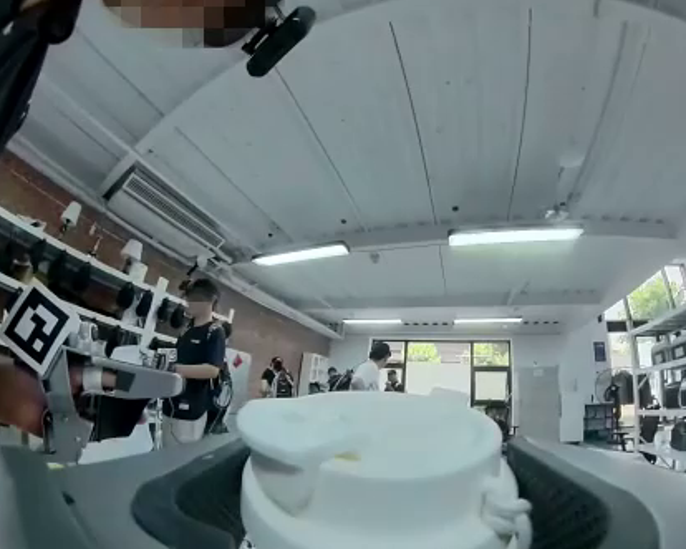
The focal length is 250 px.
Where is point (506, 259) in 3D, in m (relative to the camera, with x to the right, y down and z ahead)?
(2.036, -0.244, 2.772)

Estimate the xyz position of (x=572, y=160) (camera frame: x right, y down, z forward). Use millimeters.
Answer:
(1412, -803, 1169)

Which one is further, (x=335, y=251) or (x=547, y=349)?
(x=547, y=349)

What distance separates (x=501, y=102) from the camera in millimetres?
1290

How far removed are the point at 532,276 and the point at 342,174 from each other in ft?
9.546

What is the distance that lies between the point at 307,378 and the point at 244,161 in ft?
13.731

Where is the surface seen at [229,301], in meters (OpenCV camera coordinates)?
(-1.844, 0.392, 3.973)

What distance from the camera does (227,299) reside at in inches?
155.54

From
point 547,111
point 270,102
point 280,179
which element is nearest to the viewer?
point 547,111

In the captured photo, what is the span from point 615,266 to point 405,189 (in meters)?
3.083

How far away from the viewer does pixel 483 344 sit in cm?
458.4

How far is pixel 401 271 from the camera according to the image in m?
3.514

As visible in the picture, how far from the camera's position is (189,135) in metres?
1.927

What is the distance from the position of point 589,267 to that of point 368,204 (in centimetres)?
305.7

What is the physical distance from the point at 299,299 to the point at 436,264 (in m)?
2.992

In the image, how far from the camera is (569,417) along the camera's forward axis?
3205 mm

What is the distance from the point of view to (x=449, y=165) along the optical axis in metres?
1.858

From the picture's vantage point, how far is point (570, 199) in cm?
173.1

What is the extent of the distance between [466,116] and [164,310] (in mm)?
3208

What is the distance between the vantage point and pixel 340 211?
265.2 centimetres

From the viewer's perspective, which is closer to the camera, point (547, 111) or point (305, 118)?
point (547, 111)

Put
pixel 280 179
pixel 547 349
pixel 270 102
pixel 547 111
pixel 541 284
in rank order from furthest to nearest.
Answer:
pixel 547 349
pixel 541 284
pixel 280 179
pixel 270 102
pixel 547 111

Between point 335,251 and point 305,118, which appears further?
point 335,251
